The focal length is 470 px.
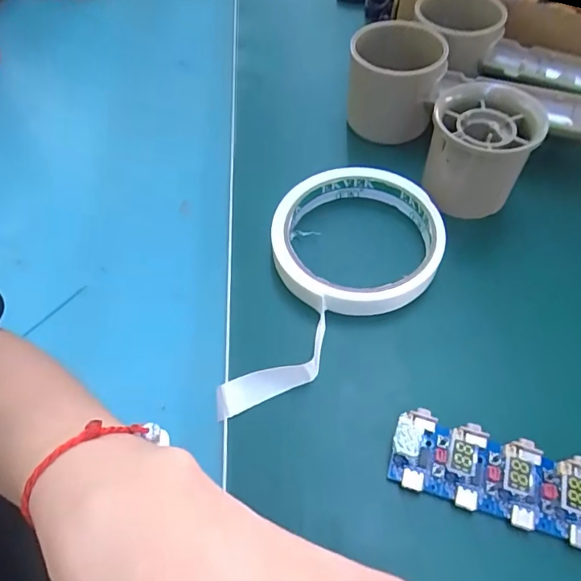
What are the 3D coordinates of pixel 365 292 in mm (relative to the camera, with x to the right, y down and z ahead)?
(37, 1, 232)

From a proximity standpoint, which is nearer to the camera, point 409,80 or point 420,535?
point 420,535

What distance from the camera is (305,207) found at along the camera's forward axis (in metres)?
0.278

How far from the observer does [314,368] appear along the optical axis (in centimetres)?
21.8

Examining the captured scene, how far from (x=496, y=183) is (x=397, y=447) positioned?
0.156m

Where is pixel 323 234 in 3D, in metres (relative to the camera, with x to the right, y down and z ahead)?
(0.022, -0.036, 0.307)

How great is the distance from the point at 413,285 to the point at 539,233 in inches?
3.95

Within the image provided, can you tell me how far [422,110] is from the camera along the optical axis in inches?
11.57

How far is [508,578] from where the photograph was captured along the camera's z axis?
0.187m

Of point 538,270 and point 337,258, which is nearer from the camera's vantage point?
point 538,270

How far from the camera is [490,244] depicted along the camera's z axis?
274 millimetres

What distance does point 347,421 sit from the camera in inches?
8.47

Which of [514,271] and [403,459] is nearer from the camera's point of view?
[403,459]

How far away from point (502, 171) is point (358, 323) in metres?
0.113

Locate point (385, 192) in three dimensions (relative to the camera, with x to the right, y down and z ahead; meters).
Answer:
(0.056, -0.057, 0.276)

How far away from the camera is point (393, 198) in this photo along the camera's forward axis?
276 mm

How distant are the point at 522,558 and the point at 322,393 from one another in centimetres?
10.3

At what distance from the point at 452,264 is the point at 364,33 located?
0.155 m

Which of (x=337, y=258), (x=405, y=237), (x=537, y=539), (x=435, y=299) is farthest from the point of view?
(x=337, y=258)

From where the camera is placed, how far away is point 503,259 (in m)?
0.274

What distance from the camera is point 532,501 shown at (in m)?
0.189

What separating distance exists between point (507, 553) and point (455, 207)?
0.180 meters

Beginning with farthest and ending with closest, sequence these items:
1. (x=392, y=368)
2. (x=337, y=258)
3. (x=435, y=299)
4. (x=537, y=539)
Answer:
(x=337, y=258)
(x=435, y=299)
(x=392, y=368)
(x=537, y=539)
